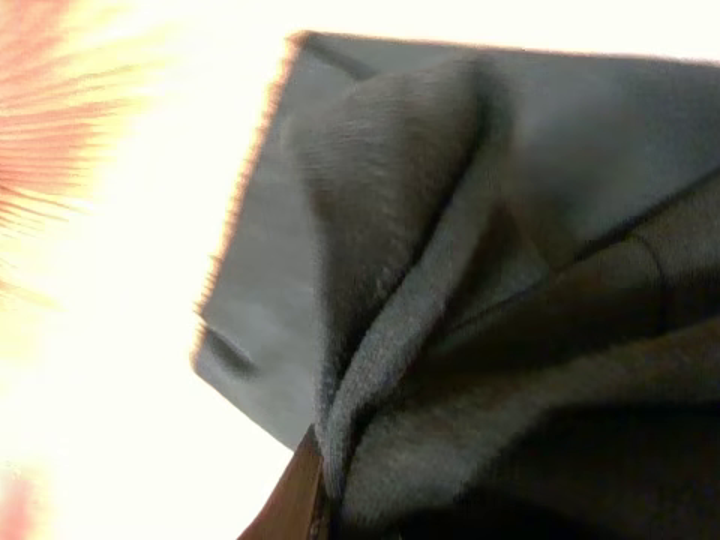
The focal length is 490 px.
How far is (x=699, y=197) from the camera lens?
17.7cm

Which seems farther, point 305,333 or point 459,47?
point 305,333

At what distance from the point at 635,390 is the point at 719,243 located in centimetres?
6.0

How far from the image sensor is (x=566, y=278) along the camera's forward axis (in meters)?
0.191

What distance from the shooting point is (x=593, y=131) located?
0.191 m

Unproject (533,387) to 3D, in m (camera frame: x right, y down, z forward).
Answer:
(0.060, 0.040, 0.168)

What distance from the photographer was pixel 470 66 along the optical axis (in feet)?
0.668

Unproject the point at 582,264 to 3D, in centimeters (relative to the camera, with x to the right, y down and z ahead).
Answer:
(8.7, -0.2, 19.1)

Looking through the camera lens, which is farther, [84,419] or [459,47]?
[84,419]

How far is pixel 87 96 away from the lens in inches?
11.59

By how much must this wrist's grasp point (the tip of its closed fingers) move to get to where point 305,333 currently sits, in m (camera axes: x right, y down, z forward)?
(-0.027, -0.001, 0.160)

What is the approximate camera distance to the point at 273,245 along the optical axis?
255mm

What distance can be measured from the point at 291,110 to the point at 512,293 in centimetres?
13.7

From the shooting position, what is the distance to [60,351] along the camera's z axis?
339mm

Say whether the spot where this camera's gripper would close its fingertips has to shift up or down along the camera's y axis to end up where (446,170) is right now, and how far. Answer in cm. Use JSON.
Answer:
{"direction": "up", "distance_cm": 7.5}

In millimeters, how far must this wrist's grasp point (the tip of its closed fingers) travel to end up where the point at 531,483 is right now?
86

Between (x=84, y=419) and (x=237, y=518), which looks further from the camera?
(x=84, y=419)

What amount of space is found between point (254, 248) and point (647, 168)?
0.604 ft

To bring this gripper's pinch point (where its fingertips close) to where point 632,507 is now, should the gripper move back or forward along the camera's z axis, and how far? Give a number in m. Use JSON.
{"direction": "forward", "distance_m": 0.057}

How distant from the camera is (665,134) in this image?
0.180m

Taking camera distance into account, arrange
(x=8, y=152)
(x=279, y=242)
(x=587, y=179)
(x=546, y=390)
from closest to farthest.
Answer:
(x=546, y=390) → (x=587, y=179) → (x=279, y=242) → (x=8, y=152)

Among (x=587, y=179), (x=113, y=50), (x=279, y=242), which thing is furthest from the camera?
(x=113, y=50)

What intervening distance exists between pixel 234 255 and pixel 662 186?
0.202 metres

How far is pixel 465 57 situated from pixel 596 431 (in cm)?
15.3

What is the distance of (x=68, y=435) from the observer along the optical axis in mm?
349

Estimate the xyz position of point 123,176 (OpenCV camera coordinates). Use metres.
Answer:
(-0.143, -0.057, 0.291)

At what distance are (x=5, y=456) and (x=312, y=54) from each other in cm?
39.9
